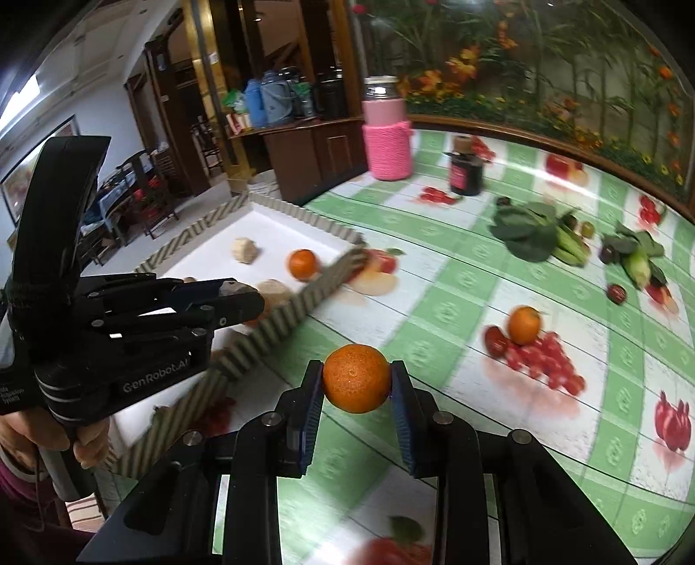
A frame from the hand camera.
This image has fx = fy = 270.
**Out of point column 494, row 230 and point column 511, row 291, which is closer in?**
Point column 511, row 291

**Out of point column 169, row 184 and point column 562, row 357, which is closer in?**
Point column 562, row 357

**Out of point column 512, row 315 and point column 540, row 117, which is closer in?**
Point column 512, row 315

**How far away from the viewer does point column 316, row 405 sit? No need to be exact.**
Around 3 in

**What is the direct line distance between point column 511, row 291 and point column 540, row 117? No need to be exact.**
Around 44 in

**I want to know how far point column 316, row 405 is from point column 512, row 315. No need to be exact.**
Around 7 in

